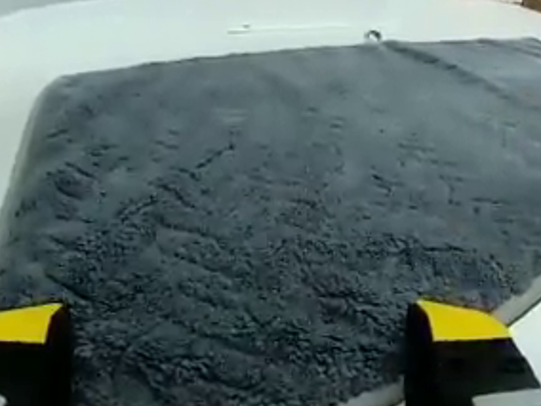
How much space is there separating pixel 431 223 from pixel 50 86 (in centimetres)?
30.5

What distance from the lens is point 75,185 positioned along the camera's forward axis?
183 mm

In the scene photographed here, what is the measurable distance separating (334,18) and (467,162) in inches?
17.52

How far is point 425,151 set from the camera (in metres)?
0.224

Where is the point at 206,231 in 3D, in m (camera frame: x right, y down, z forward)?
(-0.026, 0.012, 0.163)

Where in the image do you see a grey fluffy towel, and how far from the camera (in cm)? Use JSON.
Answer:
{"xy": [282, 180], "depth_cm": 19.6}

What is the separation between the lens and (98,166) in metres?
0.198

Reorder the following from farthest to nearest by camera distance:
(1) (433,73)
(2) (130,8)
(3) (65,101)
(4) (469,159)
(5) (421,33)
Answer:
(2) (130,8) → (5) (421,33) → (1) (433,73) → (3) (65,101) → (4) (469,159)

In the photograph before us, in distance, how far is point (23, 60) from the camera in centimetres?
38.5

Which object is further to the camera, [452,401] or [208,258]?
[208,258]

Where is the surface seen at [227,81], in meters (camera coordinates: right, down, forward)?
(-0.034, -0.097, 0.312)

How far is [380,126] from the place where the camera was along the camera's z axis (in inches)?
9.76

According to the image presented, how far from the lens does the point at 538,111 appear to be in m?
0.282

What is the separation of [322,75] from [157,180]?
19.4cm

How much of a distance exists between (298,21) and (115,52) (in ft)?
0.901

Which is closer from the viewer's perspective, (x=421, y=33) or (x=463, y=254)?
(x=463, y=254)

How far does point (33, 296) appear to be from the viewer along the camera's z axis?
124 millimetres

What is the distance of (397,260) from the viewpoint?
0.498 ft
